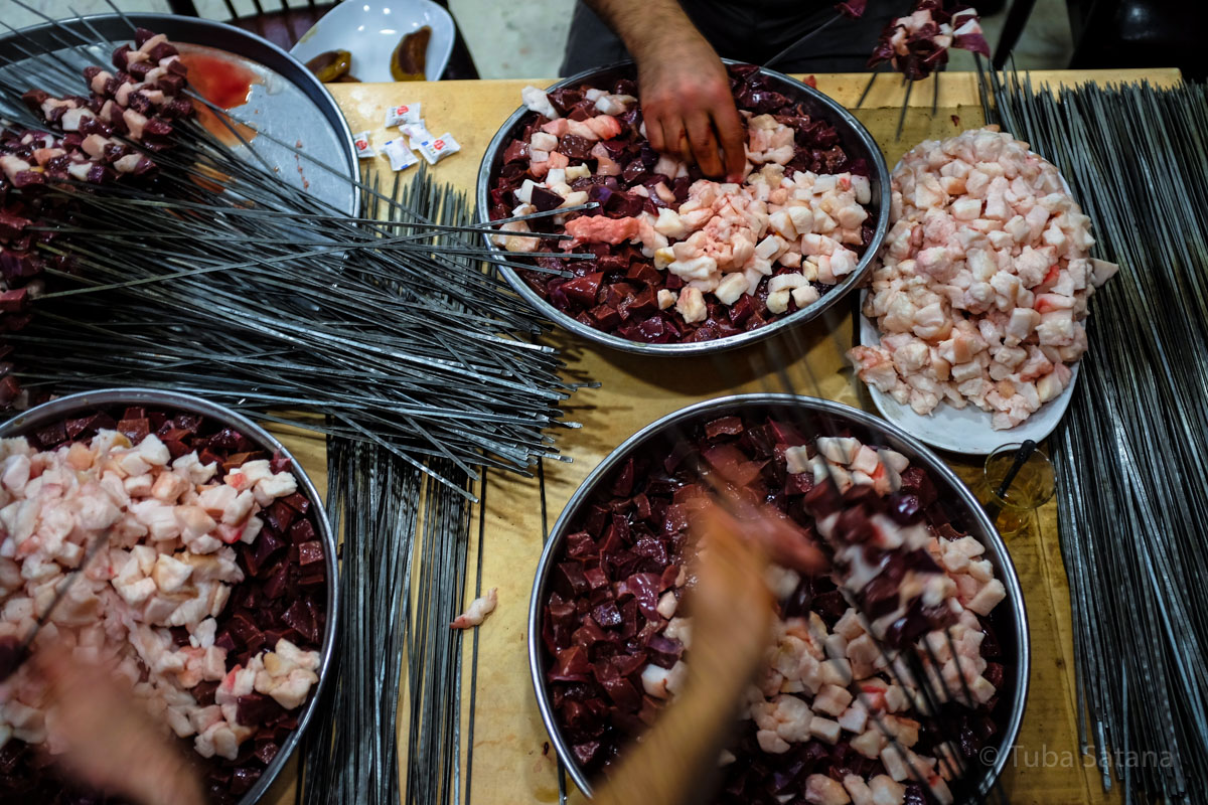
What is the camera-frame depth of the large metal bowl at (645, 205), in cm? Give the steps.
Edges: (476, 210), (888, 210)
Physical span across the line of sight ≈ 39.4 cm
Span in the image = 888 − 476 = 412 px
Focal length ≈ 990 px
Depth = focal length × physical span / span in the image = 990 × 39.4 / 412 = 94.7 cm
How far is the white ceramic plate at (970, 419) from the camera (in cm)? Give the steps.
Edges: (860, 344), (1073, 392)
Physical span across the line of sight ≈ 19.4 cm
Span in the image = √((1073 − 860)² + (392 − 344)²) = 218 px
Depth = focal length × physical span / span in the image = 990 × 19.4 / 218 = 88.1 cm
